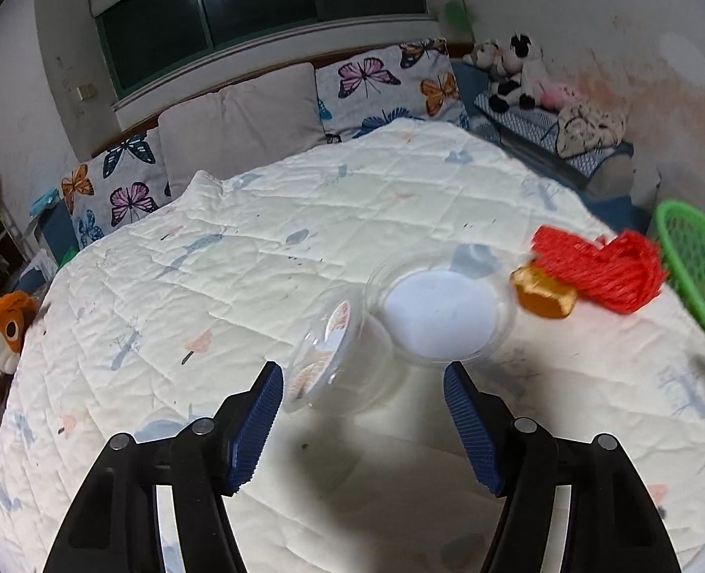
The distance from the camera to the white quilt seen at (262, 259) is 10.3in.
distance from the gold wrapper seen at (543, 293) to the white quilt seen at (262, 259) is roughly 8.8in
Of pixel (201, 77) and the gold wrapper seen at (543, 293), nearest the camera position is the gold wrapper seen at (543, 293).
